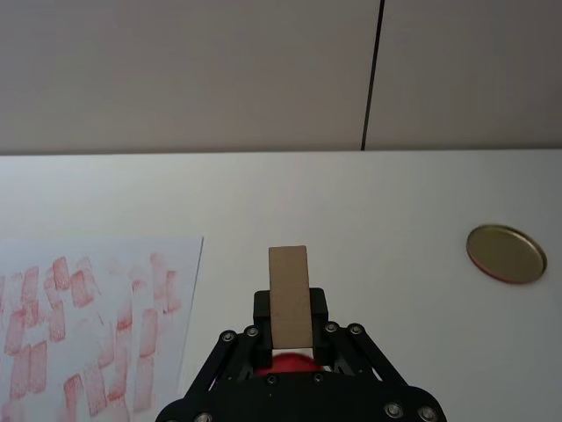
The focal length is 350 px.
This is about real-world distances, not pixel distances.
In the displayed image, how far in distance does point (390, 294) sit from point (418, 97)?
22.7 centimetres

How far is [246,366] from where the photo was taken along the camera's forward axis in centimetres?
13.7

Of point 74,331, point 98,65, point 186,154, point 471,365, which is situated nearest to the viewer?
point 471,365

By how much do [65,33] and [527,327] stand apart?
0.51 m

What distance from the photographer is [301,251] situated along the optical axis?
0.550 ft

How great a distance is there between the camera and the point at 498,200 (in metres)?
0.37

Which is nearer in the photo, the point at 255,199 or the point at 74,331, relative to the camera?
the point at 74,331

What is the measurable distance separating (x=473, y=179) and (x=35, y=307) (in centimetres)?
46.3

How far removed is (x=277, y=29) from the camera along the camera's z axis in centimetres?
34.3

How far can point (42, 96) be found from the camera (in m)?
0.41

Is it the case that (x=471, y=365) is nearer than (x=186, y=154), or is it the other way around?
(x=471, y=365)

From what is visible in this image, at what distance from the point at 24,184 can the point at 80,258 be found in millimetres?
162

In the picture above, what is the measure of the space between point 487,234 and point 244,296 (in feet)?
0.79

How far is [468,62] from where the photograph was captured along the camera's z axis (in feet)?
1.17

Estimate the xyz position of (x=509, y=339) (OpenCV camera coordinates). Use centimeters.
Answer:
(18.2, 10.1, 27.0)

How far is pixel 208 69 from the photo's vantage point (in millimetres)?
377

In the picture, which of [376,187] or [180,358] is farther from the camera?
[376,187]

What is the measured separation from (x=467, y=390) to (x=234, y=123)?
0.35m

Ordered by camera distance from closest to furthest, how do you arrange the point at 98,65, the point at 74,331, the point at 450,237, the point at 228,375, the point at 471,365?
the point at 228,375 → the point at 471,365 → the point at 74,331 → the point at 450,237 → the point at 98,65

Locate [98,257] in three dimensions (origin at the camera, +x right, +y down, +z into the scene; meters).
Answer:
(-0.179, 0.046, 0.343)

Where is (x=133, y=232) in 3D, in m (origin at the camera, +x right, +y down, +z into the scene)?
(-0.153, 0.022, 0.363)

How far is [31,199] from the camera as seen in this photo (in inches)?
15.90

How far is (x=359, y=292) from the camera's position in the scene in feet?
1.00
